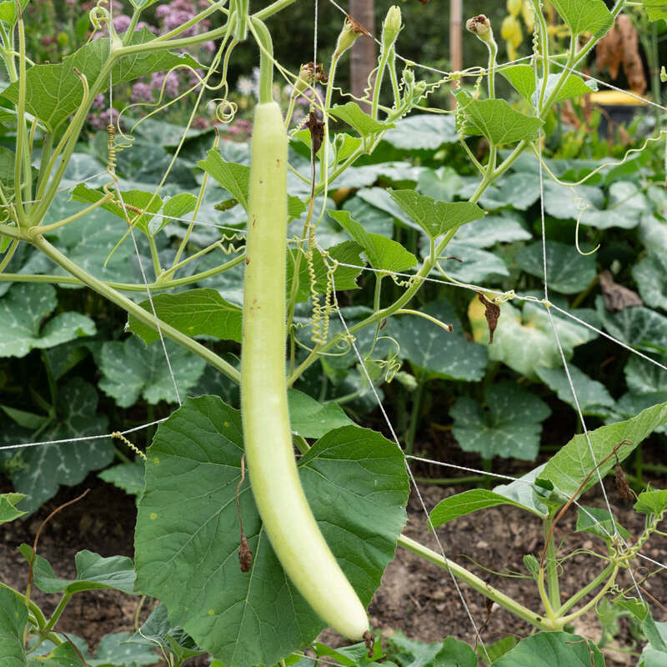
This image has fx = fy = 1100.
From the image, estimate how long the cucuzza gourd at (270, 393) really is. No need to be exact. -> Taking its longest dimension, the cucuzza gourd at (270, 393) measures about 0.5 m.
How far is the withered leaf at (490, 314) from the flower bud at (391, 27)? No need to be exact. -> distance from the withered leaf at (490, 314) to the flower bud at (391, 27) is roughly 0.4 m
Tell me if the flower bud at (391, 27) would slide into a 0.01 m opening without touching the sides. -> no
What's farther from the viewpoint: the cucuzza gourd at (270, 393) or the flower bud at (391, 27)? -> Given the cucuzza gourd at (270, 393) and the flower bud at (391, 27), the farther one from the lens is the flower bud.
